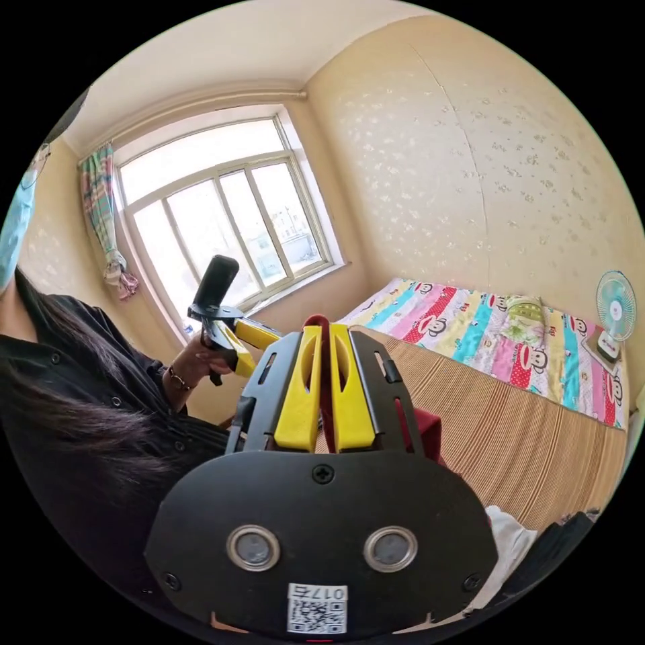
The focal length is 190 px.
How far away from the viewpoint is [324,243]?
190.6 cm

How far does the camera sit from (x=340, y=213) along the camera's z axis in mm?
1736

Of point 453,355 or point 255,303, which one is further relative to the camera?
point 255,303

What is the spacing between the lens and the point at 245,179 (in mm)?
1398

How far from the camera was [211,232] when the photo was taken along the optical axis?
140.3cm

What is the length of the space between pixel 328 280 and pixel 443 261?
109.6cm

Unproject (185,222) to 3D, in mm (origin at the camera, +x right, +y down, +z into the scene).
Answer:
(-1175, -961, 1260)

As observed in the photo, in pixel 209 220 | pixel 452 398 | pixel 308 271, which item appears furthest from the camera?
pixel 308 271

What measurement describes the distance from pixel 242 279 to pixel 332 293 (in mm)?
918

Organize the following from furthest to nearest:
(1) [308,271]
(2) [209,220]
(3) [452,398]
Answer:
(1) [308,271], (2) [209,220], (3) [452,398]

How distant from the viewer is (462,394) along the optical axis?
63.5 cm

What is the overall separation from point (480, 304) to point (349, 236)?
1.405 meters

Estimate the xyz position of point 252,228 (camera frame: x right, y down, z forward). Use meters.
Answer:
(-0.621, -0.960, 1.566)

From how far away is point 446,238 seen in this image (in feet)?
3.738

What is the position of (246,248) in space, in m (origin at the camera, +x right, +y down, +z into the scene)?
(-0.664, -0.757, 1.577)

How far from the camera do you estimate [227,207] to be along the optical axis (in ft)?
4.570

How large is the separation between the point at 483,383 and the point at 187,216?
2340mm

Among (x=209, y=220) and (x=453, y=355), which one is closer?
(x=453, y=355)

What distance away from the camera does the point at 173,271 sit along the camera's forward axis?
1.309 m

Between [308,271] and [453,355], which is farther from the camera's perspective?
[308,271]

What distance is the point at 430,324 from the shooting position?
108.1 cm

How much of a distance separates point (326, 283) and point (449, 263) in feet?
3.803

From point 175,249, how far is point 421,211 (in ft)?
6.730
